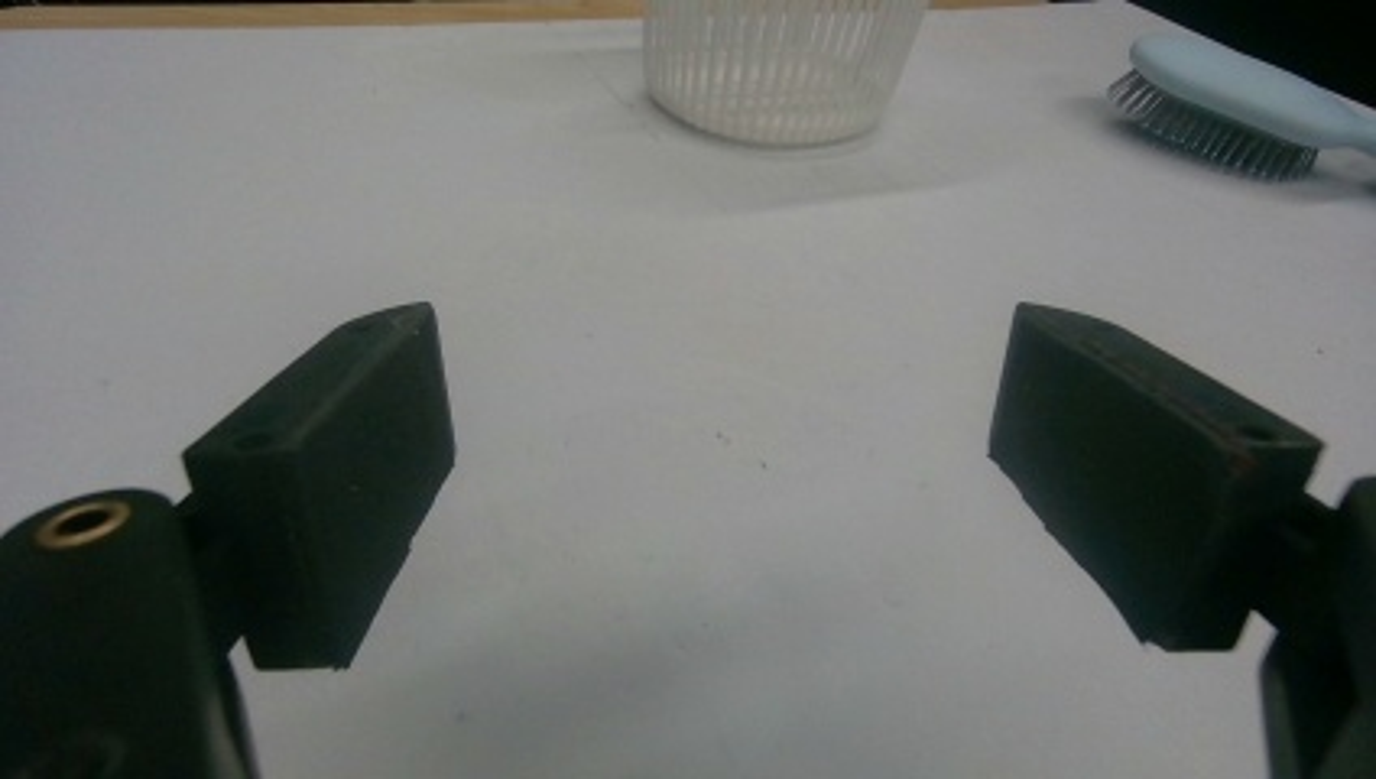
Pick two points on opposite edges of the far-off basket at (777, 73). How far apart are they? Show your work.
Real size ≈ 11.8 cm
Edges: (647, 73), (900, 73)
Size in the image = 900 - 647 = 253 px
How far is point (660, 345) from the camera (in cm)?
22.0
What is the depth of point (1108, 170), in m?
0.368
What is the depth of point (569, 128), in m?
0.319
